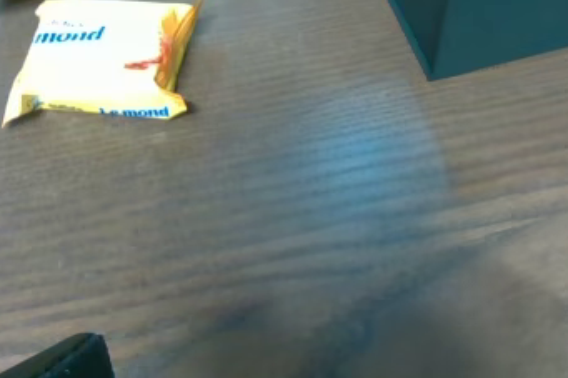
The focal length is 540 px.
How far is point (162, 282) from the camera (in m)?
0.194
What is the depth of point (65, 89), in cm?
21.4
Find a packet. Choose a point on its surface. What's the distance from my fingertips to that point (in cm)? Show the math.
Where the fingertips would meet: pixel (349, 365), depth ≈ 9.5 cm
Packet: pixel (102, 65), depth ≈ 21.4 cm
Forward = object depth - fingertip depth = 21.4 - 9.5 = 11.9 cm
Right of the fingertips ≈ -10.0 cm
Down from the fingertips ≈ -7.7 cm
Distance = √(forward² + right² + down²) = √(11.9² + (-10.0)² + (-7.7)²) = 17.3 cm
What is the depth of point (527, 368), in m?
0.181
